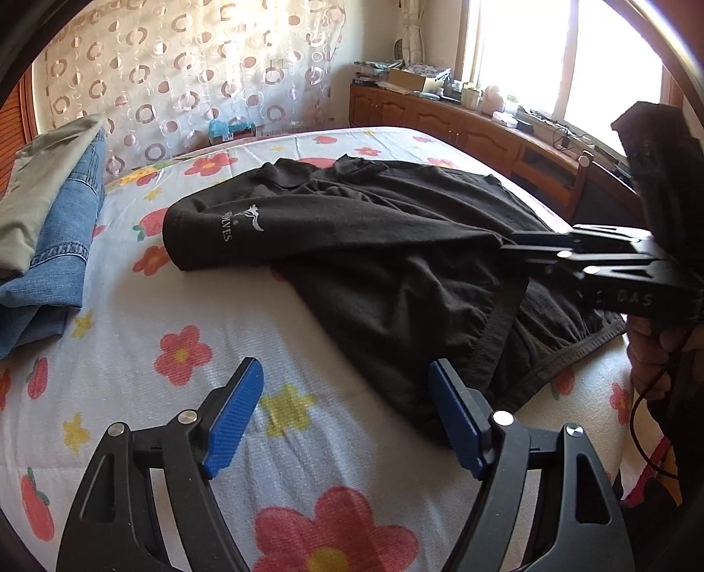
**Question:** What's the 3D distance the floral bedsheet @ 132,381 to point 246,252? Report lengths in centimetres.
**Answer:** 9.7 cm

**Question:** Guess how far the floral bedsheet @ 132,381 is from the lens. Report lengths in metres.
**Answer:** 0.101 m

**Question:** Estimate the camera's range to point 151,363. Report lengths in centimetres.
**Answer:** 10.9 cm

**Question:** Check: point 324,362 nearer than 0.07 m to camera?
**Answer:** no

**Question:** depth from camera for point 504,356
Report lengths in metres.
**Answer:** 0.115 m

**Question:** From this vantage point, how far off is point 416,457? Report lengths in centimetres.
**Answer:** 9.4 cm

